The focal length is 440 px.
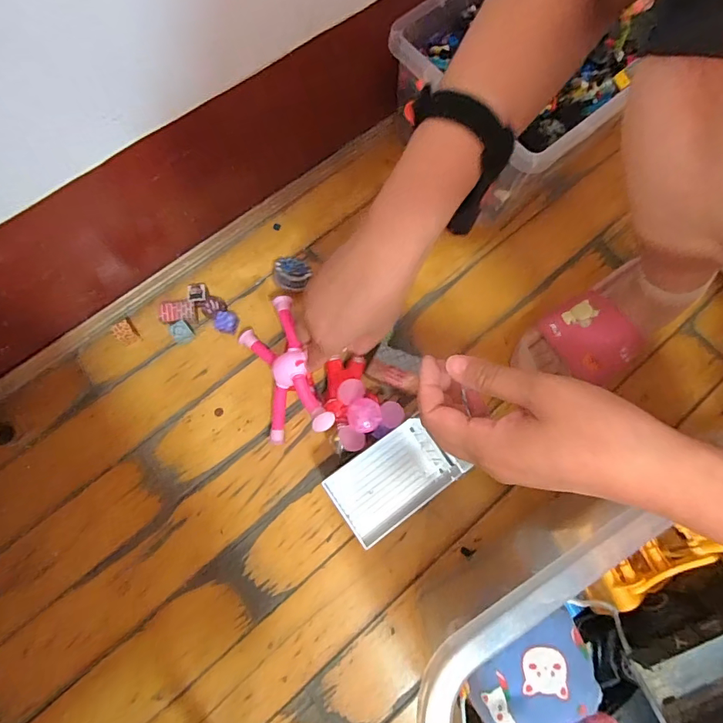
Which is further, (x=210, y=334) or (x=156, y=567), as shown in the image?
(x=210, y=334)

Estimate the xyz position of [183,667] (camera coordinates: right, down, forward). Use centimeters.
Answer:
(-18.0, 30.8, 43.9)

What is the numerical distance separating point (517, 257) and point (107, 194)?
1.530ft

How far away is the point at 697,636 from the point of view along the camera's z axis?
0.30 m

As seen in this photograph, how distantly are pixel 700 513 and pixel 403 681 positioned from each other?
1.162 feet

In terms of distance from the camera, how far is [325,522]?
472 millimetres

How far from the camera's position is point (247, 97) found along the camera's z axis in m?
0.42

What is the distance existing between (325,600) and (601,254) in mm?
531

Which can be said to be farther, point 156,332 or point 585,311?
point 156,332

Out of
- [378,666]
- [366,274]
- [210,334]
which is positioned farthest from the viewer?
[210,334]

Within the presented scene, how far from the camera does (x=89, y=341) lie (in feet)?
1.71

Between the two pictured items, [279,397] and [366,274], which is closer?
[366,274]

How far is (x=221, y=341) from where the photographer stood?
0.52 metres

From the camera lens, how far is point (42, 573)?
0.46 m

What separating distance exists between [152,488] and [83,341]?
7.70 inches

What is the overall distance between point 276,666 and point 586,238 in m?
0.62

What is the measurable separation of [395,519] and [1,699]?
16.76 inches

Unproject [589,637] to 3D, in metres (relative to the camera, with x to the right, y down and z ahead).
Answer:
(0.187, 0.226, 0.358)

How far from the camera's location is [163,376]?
1.669 feet

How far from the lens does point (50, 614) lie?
0.45m

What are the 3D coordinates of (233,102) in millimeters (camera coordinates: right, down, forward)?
(-121, -244, 410)

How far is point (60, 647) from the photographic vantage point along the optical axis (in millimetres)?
442

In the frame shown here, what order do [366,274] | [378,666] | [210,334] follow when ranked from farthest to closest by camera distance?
[210,334] → [378,666] → [366,274]
